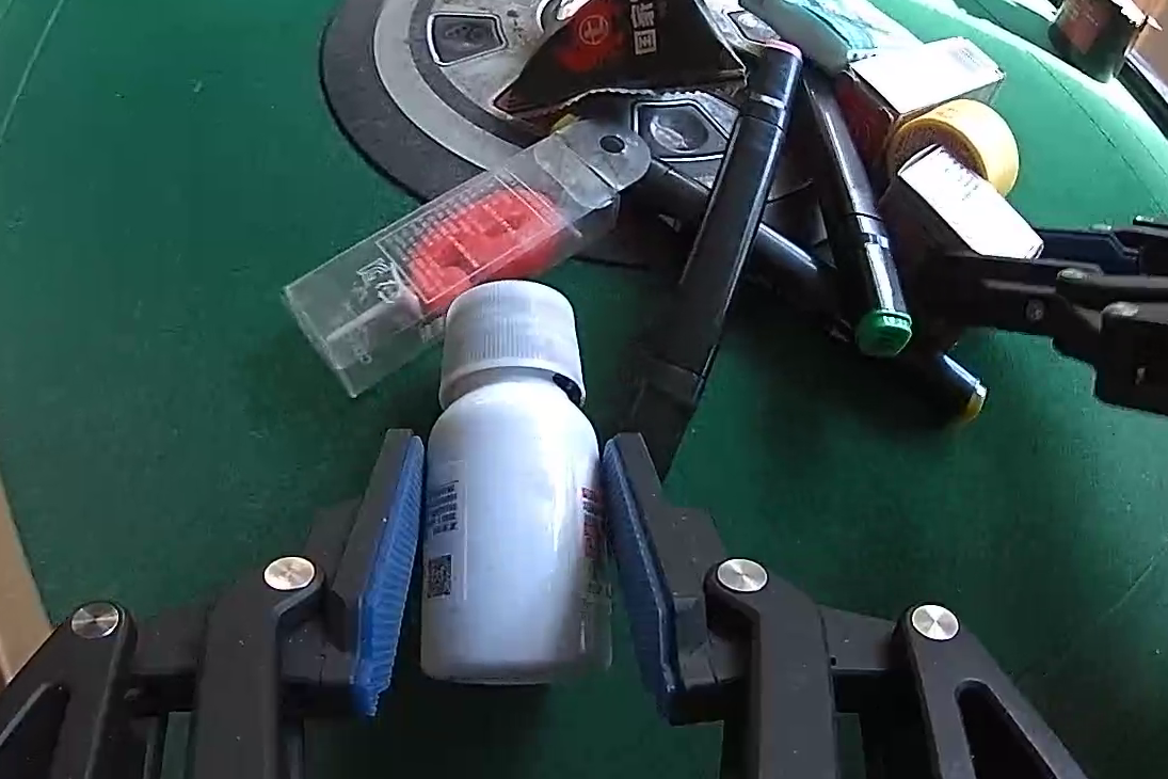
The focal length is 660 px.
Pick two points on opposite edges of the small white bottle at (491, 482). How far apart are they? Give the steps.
Real size ≈ 3.0 cm
Endpoints: (427, 482), (598, 482)
Size in pixels = 598 - 427 = 171 px
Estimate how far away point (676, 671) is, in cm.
6.7
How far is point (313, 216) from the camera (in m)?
0.187
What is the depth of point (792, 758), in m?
0.048
